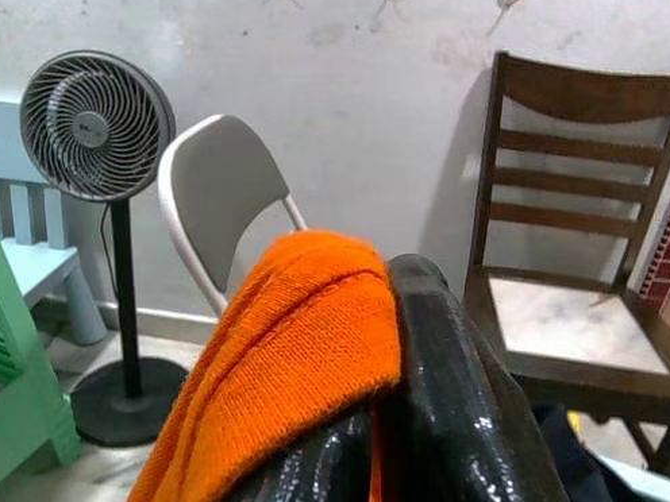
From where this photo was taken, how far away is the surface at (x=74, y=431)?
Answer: About 111.9 cm
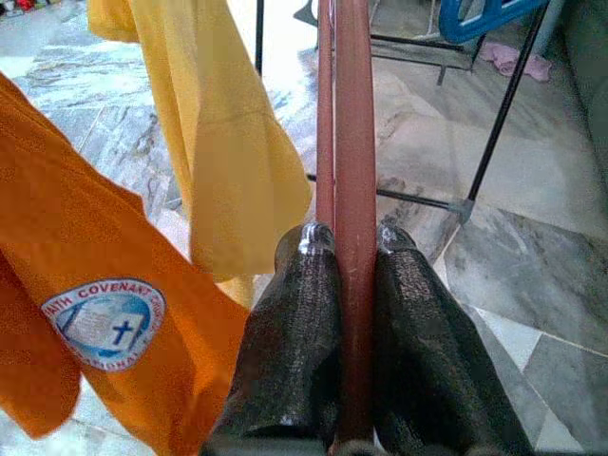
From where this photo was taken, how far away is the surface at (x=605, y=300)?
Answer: About 84.8 cm
